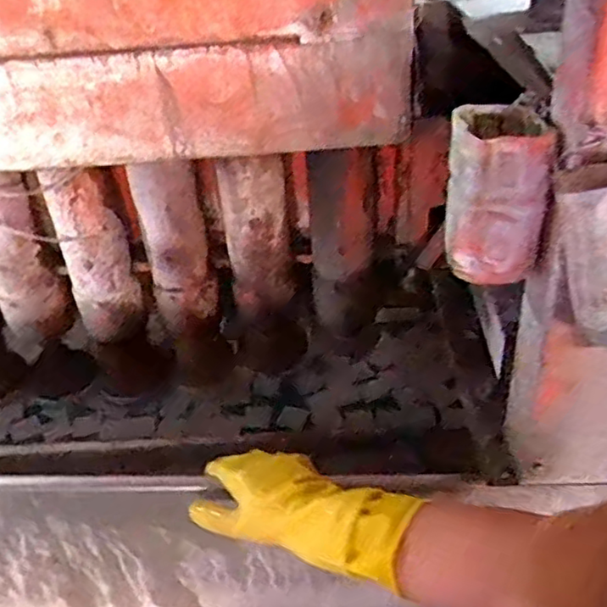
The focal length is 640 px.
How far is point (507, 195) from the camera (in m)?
0.507
